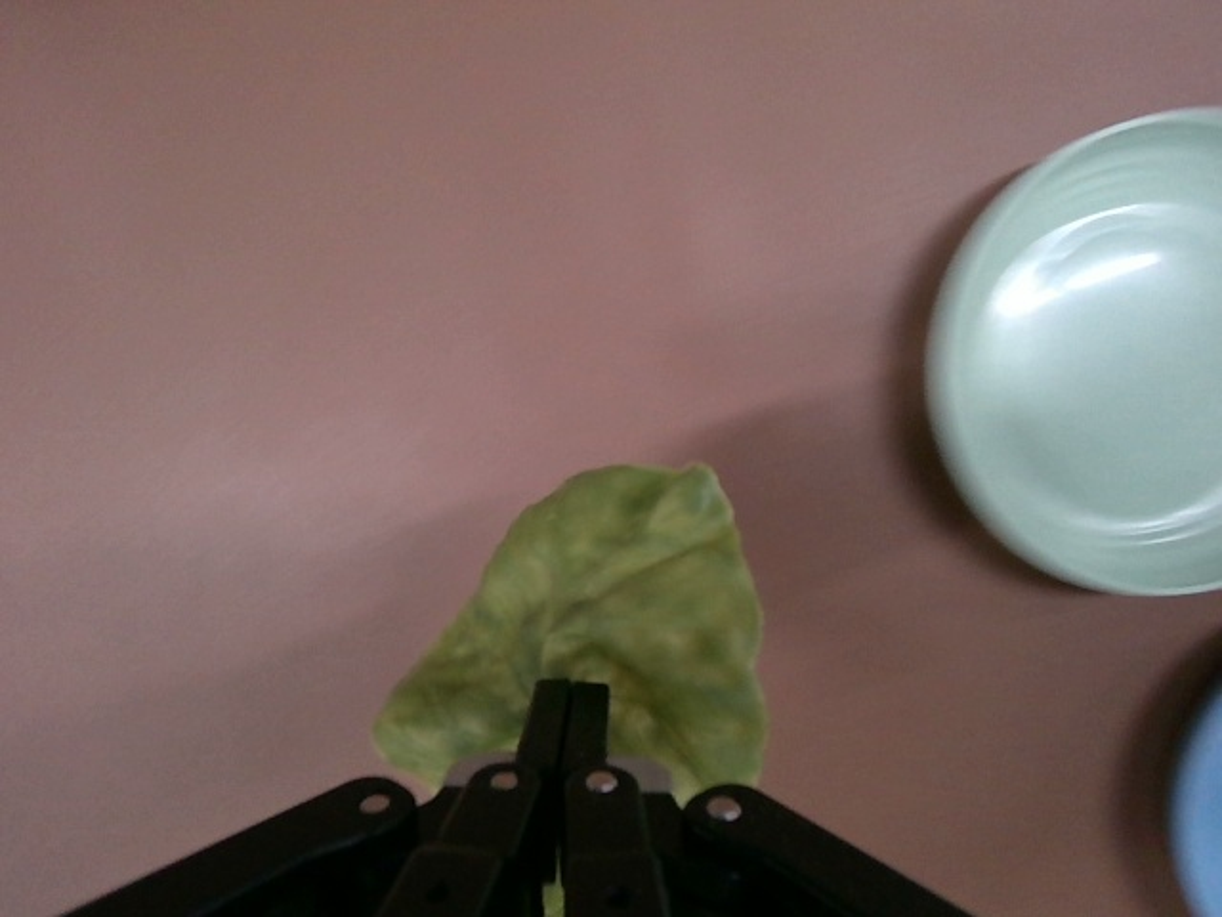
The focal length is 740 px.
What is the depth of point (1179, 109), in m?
0.30
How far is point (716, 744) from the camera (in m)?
0.15
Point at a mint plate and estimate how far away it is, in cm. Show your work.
Location: (1096, 383)
Opposite edges: (1073, 144), (1073, 583)
Size in the image = 583 − 144 = 439 px
Physical size ≈ 18.7 cm
Distance from the camera = focal length × physical size / size in the image = 740 × 18.7 / 439 = 31.5 cm
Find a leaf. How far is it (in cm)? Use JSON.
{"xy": [611, 612], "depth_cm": 15.4}
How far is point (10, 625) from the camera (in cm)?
34.6
